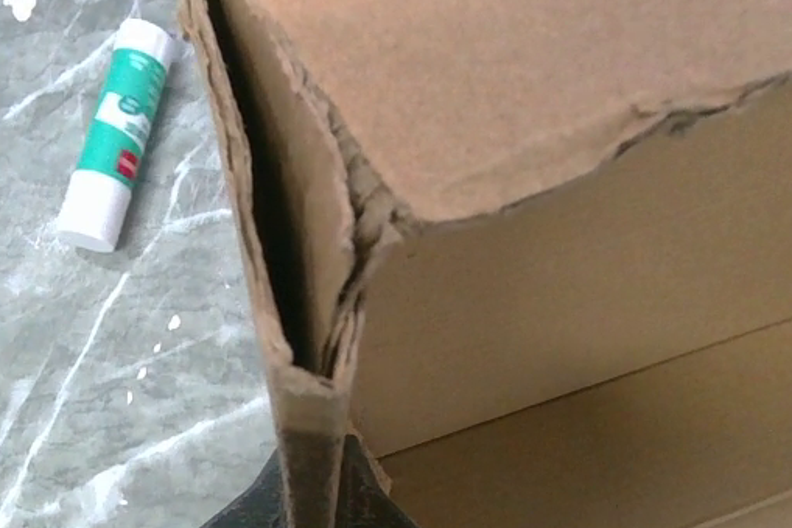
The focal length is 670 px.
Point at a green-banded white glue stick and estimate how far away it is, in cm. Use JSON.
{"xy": [100, 189], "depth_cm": 23.0}
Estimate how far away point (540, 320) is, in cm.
19.4
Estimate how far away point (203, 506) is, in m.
0.23
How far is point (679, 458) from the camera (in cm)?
23.4
